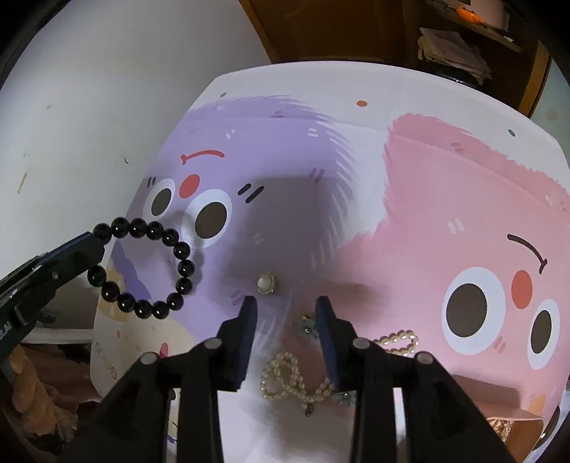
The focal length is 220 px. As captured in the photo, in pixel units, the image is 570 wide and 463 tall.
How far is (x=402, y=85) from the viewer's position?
0.632 ft

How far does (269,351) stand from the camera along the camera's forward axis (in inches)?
6.20

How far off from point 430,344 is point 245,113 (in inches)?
12.83

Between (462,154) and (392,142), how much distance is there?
0.079 m

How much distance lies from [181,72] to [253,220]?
0.928 m

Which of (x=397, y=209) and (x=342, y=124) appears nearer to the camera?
(x=397, y=209)

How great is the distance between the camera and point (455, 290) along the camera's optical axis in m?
0.126

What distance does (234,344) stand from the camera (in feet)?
0.264

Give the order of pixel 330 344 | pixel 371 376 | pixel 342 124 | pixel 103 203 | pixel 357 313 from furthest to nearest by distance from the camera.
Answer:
1. pixel 103 203
2. pixel 342 124
3. pixel 357 313
4. pixel 330 344
5. pixel 371 376

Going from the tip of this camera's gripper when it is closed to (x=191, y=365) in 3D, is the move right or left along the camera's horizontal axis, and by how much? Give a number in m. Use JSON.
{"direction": "left", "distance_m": 0.035}

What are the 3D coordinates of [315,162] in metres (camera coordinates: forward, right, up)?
(0.194, 0.028, 0.078)

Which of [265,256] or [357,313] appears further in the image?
[265,256]

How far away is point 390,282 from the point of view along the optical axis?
145 mm

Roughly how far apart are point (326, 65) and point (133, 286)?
41.5 centimetres

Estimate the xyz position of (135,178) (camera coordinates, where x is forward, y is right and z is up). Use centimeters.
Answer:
(65.3, -56.4, 25.3)

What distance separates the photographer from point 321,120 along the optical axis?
0.209m

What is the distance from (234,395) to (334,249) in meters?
0.152

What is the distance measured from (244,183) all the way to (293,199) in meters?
0.059

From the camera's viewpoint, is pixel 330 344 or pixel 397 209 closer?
pixel 330 344

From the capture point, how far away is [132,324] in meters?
0.212

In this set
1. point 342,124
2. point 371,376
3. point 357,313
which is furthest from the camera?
point 342,124

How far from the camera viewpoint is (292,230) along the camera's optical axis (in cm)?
18.2

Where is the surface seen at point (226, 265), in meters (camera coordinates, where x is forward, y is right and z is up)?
(0.191, -0.053, -0.018)

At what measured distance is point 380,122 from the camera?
186 millimetres

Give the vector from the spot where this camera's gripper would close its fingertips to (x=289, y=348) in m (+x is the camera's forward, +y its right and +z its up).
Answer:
(0.025, 0.002, -0.042)

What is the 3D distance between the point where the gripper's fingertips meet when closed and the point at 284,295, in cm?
3.9

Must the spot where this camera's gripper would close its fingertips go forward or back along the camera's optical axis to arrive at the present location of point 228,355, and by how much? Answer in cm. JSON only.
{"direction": "back", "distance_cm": 5.5}
